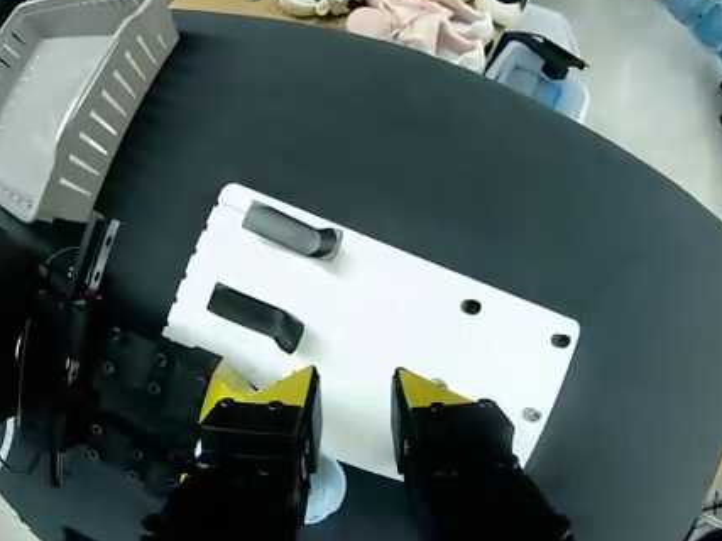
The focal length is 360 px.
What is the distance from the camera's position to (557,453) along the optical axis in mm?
240

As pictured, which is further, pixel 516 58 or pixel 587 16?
pixel 587 16

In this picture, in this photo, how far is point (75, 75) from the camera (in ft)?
0.907

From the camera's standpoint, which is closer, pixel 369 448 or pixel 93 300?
pixel 93 300

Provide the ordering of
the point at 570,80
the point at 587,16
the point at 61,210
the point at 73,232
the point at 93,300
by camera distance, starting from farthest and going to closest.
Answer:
the point at 587,16 > the point at 570,80 > the point at 73,232 > the point at 61,210 > the point at 93,300

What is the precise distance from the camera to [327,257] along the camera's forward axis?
0.233 m

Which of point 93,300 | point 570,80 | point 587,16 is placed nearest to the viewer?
point 93,300

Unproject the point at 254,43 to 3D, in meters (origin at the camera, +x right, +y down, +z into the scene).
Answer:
(-0.102, -0.213, 0.276)

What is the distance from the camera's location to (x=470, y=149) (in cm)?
26.5

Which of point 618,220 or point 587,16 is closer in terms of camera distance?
point 618,220

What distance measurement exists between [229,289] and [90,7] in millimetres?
379

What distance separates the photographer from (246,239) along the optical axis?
0.813ft

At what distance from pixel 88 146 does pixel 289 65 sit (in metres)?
0.193

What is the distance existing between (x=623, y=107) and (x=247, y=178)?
63.14 inches

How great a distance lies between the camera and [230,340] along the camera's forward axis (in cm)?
24.0

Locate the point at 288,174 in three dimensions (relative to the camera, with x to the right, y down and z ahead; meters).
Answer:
(-0.056, -0.073, 0.262)

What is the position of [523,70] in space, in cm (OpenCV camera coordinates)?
(51.2, -61.2, 89.9)

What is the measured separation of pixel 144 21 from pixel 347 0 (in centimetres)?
46.2

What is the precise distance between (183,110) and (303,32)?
0.440 ft

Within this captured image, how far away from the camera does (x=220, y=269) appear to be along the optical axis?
245 millimetres

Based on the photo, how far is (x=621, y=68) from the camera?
44.43 inches

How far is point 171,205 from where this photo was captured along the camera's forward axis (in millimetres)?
259

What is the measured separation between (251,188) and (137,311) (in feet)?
0.457
